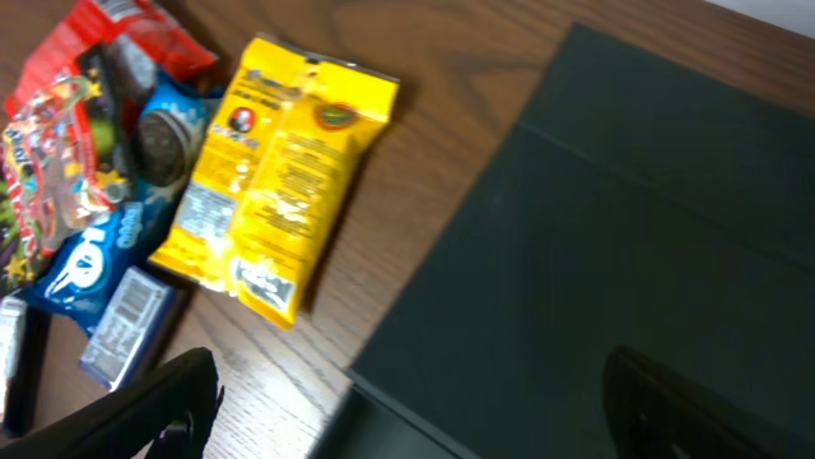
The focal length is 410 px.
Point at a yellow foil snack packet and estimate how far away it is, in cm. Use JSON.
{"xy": [303, 115], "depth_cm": 25.9}
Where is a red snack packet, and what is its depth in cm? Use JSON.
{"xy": [129, 24], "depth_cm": 28.2}
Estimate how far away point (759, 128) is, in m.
0.24
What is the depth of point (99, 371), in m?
0.27
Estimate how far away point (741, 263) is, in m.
0.22
